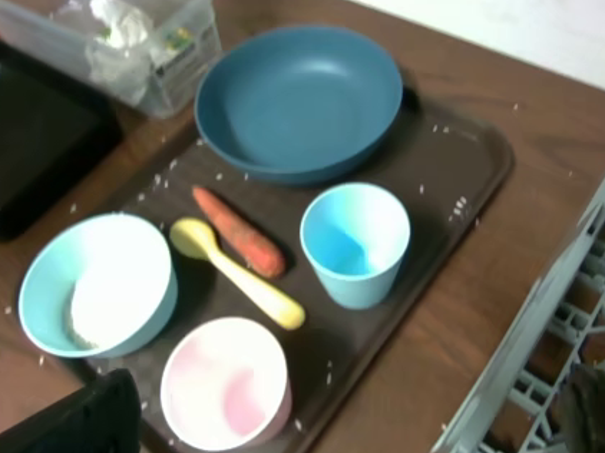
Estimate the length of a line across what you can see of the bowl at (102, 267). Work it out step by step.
Actual size ≈ 12.3 cm
Opposite edges: (22, 288), (176, 283)
Size in pixels = √((176 - 22)² + (288 - 283)²) = 154 px
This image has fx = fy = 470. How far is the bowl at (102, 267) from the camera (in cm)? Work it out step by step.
Depth = focal length · actual size / size in pixels = 470 · 12.3 / 154 = 37.5 cm
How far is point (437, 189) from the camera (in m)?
0.44
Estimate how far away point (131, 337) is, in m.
0.34
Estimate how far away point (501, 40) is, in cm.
52.0
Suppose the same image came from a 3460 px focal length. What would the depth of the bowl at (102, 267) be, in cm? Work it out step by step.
Depth = focal length · actual size / size in pixels = 3460 · 12.3 / 154 = 276.4 cm
